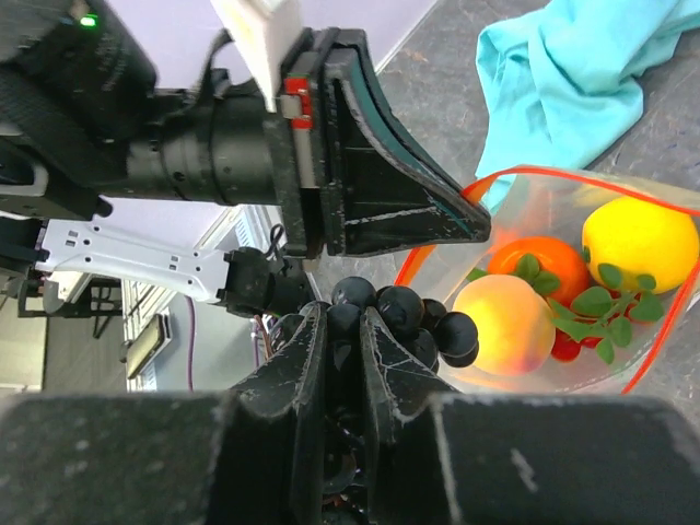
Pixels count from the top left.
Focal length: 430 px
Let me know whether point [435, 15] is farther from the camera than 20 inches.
yep

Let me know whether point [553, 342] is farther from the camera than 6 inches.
yep

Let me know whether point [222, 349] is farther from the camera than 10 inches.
yep

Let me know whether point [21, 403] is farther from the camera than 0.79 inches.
yep

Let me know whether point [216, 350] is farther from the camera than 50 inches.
nope

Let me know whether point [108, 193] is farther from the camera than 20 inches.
nope

